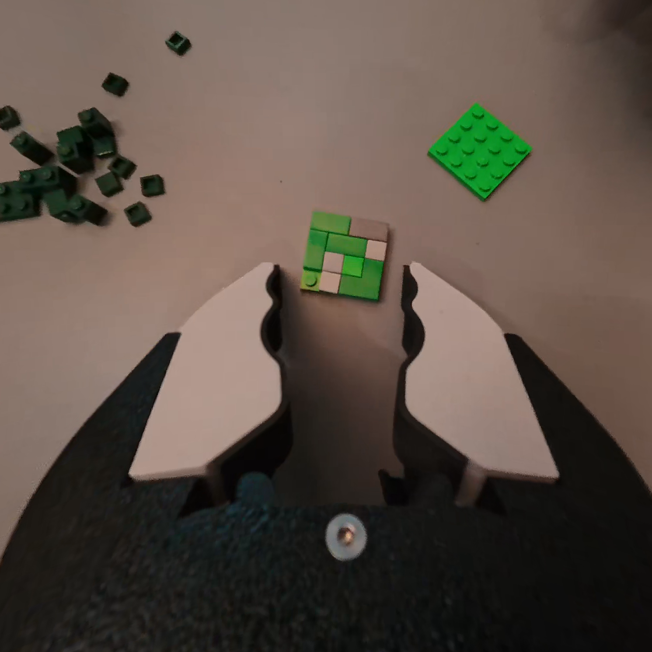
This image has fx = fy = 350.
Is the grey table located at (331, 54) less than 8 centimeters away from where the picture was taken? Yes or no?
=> no
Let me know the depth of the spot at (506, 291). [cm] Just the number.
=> 14.2
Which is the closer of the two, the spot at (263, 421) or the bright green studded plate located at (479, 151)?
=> spot at (263, 421)
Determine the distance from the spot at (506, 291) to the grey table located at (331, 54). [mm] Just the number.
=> 134
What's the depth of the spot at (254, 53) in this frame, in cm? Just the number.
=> 15.4
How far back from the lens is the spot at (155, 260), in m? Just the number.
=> 0.149
